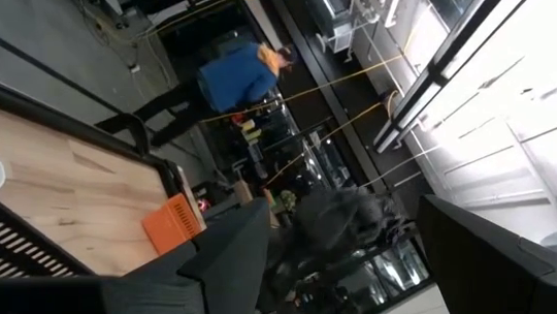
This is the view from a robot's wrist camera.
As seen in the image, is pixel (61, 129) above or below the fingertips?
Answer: above
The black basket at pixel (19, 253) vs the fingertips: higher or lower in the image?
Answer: lower
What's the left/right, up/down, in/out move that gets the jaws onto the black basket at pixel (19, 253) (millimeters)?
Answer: 287 left, 139 down, 162 forward
